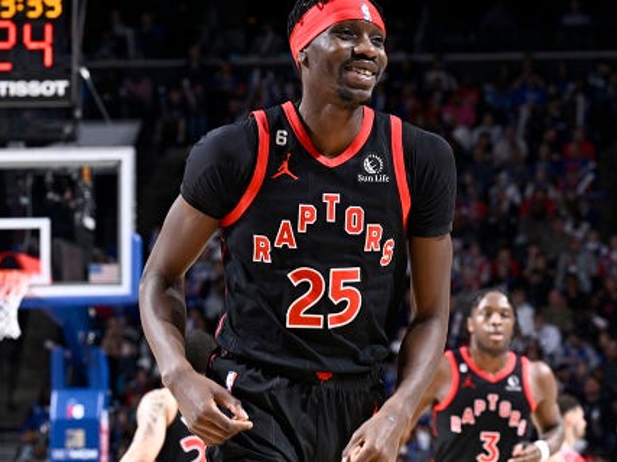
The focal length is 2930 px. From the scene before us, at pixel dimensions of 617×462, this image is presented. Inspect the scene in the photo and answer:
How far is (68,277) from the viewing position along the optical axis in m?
22.0

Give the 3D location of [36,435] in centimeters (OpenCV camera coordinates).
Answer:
(-280, 211, 3018)

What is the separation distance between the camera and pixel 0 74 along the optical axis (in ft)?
72.5

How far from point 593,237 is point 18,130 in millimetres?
12993

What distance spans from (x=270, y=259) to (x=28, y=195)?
1526 cm

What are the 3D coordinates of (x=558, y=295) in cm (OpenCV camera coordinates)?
(285, 73, 3351)

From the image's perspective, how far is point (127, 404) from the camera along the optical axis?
30914 mm

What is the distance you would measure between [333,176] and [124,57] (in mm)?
36565

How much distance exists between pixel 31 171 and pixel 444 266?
14875 mm

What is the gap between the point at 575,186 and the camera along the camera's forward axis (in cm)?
3707

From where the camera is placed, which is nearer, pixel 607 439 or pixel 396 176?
pixel 396 176

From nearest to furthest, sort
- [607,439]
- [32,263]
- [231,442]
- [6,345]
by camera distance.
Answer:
[231,442] → [32,263] → [607,439] → [6,345]

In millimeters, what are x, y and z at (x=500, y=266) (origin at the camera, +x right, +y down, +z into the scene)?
(2218, 409, 33857)

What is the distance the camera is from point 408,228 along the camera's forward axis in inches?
299

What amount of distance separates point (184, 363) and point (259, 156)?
1.87 feet

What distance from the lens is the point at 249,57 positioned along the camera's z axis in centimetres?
4331

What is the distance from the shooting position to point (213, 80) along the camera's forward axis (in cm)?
4155

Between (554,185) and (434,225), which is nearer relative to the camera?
(434,225)

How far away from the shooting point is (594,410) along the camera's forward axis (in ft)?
97.2

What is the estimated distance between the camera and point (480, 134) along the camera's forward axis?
38343 millimetres

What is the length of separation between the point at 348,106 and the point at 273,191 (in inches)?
11.9

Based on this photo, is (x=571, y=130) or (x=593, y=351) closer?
(x=593, y=351)

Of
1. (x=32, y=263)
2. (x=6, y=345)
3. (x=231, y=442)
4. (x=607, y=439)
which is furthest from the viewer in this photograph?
(x=6, y=345)
